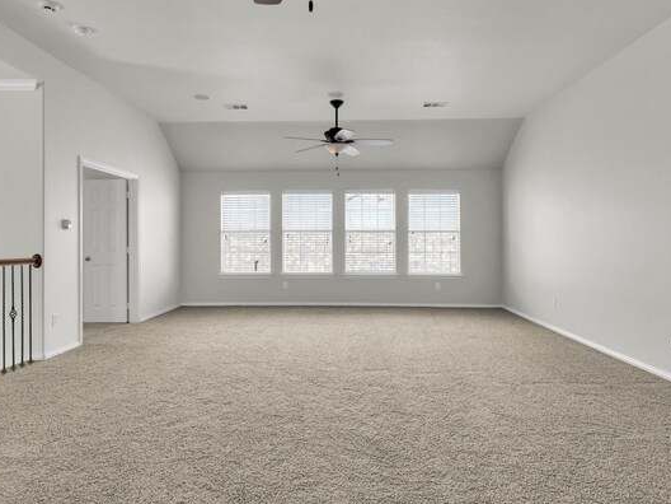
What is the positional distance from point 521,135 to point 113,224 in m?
6.40

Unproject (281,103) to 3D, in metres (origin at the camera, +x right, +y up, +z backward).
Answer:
(-0.75, 2.04, -6.06)

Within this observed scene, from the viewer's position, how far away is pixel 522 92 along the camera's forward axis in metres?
5.70

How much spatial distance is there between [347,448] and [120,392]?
1.96 meters

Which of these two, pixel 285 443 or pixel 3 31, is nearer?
pixel 285 443

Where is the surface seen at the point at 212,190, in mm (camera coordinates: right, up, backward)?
(-2342, 1180, -8410)

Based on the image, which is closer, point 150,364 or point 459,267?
point 150,364

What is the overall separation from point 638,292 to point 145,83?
18.9 ft

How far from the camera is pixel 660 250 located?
3.95m

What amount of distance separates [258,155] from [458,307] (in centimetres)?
457

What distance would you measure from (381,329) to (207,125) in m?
4.31

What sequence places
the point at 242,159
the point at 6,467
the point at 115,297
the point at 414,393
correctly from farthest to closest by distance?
the point at 242,159, the point at 115,297, the point at 414,393, the point at 6,467

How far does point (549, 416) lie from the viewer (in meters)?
2.94

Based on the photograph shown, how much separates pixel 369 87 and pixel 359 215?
3.34 meters

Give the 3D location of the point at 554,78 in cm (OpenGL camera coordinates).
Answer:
(256, 203, -519)

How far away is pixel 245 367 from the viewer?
163 inches

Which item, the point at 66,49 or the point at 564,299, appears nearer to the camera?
the point at 66,49

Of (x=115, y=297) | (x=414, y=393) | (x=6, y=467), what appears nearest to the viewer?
(x=6, y=467)

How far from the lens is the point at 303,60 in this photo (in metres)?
4.58

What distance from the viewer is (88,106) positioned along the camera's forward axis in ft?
16.6

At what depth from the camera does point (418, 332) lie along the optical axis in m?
5.84

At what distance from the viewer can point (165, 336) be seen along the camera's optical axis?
18.1 feet

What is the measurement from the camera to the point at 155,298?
7157 mm
